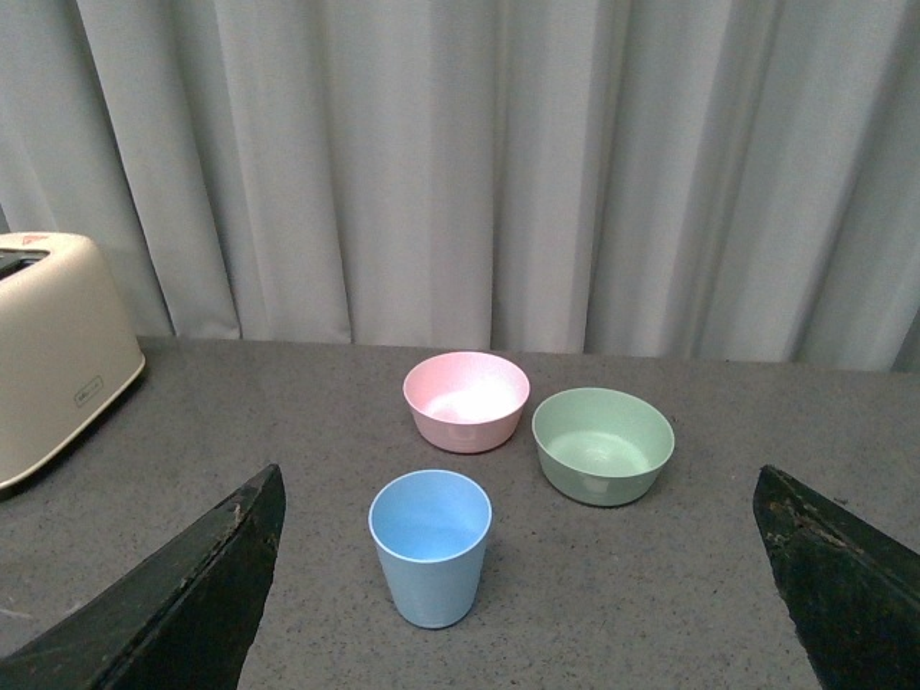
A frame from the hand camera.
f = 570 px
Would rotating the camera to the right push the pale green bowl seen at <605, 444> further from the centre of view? No.
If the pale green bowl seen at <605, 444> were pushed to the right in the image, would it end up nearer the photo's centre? No.
